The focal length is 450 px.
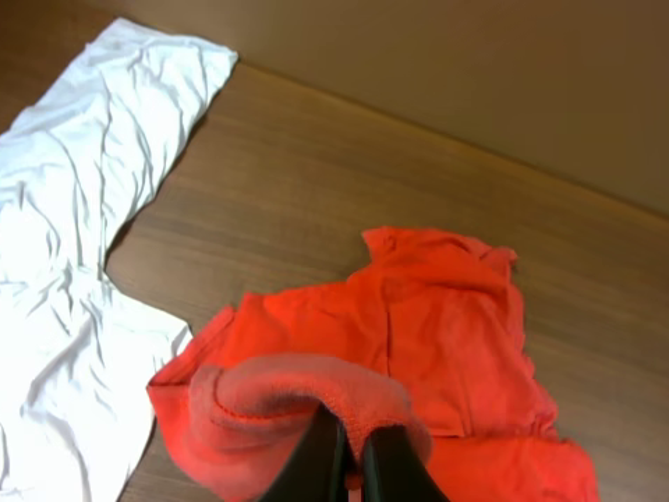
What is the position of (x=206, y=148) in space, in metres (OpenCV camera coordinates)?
(-0.150, -0.121, 0.542)

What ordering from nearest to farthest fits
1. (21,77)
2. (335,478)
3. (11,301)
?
(335,478)
(11,301)
(21,77)

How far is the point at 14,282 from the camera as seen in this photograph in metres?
0.43

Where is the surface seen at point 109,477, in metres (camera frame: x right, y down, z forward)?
(-0.190, 0.192, 0.390)

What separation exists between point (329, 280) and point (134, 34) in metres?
0.41

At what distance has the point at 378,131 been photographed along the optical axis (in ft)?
1.94

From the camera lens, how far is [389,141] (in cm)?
58.6

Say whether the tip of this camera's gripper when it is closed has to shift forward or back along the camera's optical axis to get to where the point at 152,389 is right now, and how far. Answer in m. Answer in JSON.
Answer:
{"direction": "forward", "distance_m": 0.312}

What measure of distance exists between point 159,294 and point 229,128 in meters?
0.22

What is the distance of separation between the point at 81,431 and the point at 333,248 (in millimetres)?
292

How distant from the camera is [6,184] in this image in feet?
1.56

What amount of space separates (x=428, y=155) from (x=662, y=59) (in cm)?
26.5

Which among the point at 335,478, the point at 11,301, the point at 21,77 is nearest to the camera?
the point at 335,478

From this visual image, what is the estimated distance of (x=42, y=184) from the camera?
1.559 feet

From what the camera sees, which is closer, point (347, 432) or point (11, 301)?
point (347, 432)

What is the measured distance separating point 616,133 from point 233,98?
466 mm

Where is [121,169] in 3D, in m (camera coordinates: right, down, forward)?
(-0.228, -0.088, 0.498)

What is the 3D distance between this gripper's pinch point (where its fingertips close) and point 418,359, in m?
0.39

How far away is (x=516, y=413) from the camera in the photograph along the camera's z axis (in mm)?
455

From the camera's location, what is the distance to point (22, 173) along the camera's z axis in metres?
0.48

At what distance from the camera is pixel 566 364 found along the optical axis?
49.7 centimetres

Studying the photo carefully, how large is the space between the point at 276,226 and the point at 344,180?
0.10 metres

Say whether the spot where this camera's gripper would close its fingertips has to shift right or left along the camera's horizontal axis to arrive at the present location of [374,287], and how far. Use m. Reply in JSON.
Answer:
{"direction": "right", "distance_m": 0.038}

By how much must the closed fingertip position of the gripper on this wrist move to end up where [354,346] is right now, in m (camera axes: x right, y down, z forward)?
(0.016, 0.062, 0.360)

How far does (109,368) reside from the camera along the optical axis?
425 millimetres

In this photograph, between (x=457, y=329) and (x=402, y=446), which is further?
(x=457, y=329)

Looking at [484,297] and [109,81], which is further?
[109,81]
